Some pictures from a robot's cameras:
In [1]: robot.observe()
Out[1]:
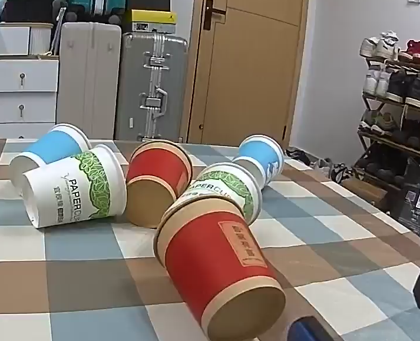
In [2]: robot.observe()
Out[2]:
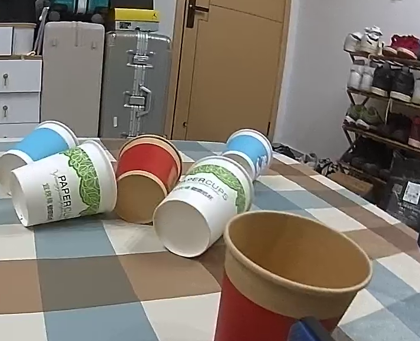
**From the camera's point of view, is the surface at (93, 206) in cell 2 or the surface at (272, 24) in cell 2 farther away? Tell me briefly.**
The surface at (272, 24) in cell 2 is farther.

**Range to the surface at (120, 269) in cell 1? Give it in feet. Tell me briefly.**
Its depth is about 1.0 ft.

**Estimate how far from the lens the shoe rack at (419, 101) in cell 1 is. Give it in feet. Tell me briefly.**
6.1 ft from the camera.

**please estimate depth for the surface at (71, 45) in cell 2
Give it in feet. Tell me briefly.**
It's about 5.3 ft away.

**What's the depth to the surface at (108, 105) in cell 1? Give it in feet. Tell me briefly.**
I'd estimate 5.8 ft.

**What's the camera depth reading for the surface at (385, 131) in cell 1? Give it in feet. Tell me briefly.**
7.2 ft.

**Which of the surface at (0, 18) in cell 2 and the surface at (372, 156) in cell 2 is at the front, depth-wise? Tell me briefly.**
The surface at (0, 18) in cell 2 is closest.

